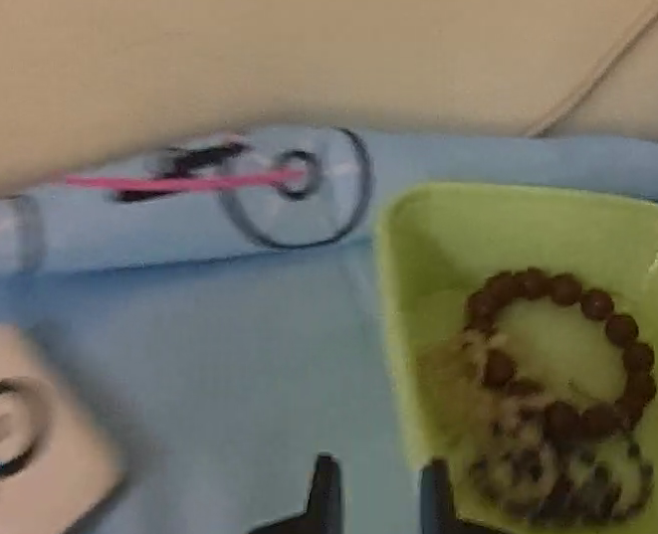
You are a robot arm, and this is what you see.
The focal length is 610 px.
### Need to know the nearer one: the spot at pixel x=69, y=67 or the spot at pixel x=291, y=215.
The spot at pixel x=69, y=67.

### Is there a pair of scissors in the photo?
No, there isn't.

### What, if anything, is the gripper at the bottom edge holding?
The gripper is not holding anything; its jaws are open and empty.

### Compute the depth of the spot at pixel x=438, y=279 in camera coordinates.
Around 0.279 m.

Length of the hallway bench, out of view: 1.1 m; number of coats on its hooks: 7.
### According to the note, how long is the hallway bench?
1.1 m

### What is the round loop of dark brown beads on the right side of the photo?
It is a beaded bracelet.

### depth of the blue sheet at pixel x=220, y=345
Around 0.252 m.

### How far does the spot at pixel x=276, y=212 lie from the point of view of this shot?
Around 0.271 m.

